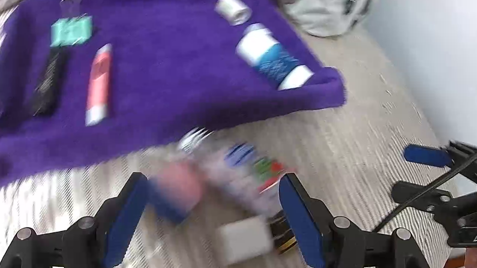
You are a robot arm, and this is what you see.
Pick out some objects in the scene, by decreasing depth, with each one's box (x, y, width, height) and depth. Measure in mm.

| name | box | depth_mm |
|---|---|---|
| white bottle cap | [236, 24, 42, 42] | 226 |
| white bottle cap | [278, 65, 36, 25] | 211 |
| pink and white tube | [86, 44, 26, 82] | 160 |
| black and gold battery | [268, 211, 29, 43] | 154 |
| clear plastic bottle | [178, 128, 108, 89] | 133 |
| white bottle cap | [217, 216, 57, 49] | 133 |

